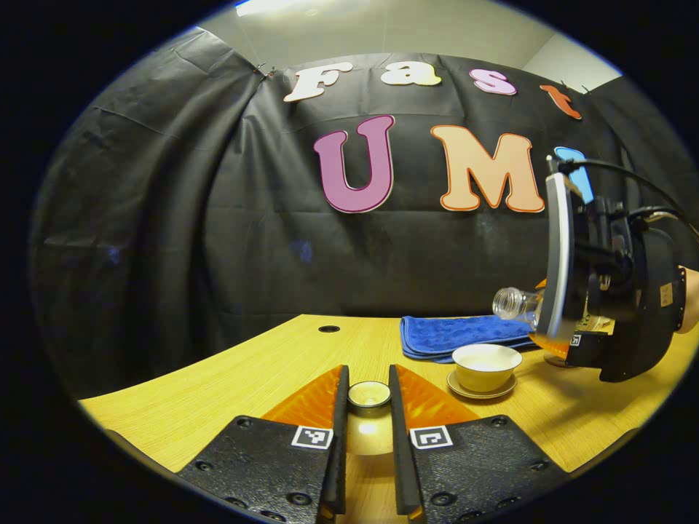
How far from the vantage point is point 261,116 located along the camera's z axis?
2.178 ft

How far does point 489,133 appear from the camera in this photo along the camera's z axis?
534 millimetres

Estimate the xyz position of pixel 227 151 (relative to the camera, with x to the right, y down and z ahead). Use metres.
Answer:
(-0.416, -0.418, 0.618)

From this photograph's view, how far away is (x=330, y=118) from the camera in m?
0.661

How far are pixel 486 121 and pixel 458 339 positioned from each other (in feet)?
2.468

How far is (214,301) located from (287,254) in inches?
11.95

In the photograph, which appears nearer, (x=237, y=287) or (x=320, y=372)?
(x=320, y=372)

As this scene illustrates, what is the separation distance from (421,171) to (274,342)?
623 mm

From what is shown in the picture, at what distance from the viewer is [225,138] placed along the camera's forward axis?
603 millimetres

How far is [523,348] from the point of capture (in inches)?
11.77

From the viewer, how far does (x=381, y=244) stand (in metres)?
0.642

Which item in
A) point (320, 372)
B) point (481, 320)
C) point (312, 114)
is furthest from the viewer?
point (312, 114)

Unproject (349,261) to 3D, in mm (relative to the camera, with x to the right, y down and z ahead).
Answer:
(-1, -1, 669)

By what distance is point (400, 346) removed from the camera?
0.421 metres

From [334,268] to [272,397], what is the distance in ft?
1.583

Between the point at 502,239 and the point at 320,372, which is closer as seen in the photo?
the point at 320,372

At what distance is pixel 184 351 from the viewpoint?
1.985 feet

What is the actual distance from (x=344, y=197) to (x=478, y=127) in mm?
511

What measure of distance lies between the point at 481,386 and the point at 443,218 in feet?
1.671

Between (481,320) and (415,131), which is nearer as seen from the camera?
(481,320)

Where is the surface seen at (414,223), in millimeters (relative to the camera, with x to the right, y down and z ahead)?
(177, -120, 613)

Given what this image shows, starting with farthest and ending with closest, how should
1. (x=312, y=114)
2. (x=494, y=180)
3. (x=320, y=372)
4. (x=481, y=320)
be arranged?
(x=312, y=114) → (x=494, y=180) → (x=481, y=320) → (x=320, y=372)

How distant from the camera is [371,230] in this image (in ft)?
2.116
